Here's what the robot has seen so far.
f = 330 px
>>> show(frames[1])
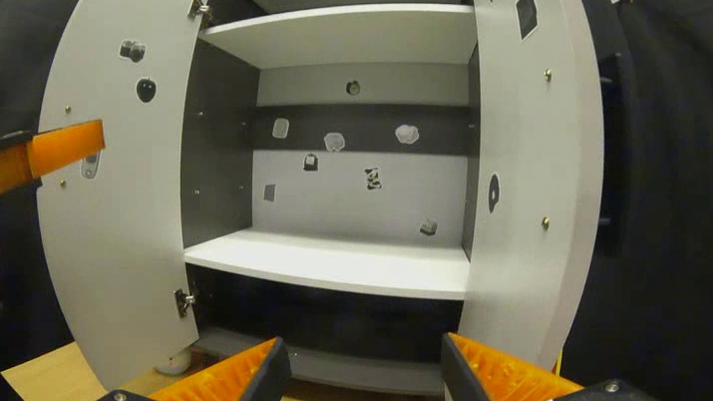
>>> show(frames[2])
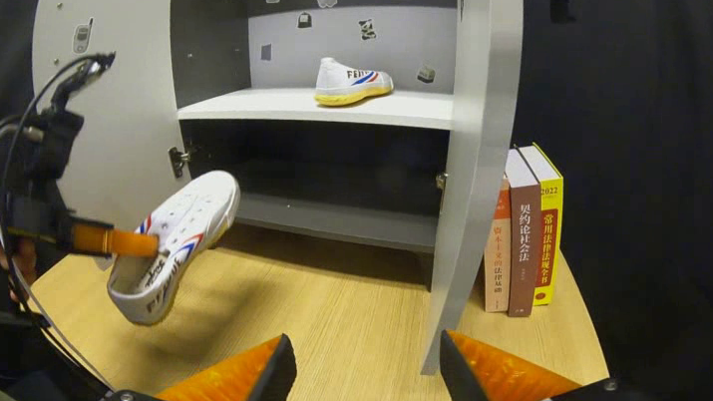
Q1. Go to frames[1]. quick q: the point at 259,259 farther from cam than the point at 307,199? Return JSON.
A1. {"result": false}

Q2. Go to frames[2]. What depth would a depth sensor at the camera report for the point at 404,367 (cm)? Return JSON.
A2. {"result_cm": 40.7}

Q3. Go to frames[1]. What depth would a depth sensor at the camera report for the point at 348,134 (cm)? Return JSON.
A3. {"result_cm": 58.9}

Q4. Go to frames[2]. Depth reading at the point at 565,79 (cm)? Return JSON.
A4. {"result_cm": 54.7}

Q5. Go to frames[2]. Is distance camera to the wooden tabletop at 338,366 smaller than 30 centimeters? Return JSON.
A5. {"result": false}

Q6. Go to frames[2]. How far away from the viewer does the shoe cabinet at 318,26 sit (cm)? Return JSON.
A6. {"result_cm": 60.2}

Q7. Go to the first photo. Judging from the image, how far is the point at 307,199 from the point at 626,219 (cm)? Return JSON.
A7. {"result_cm": 67.1}

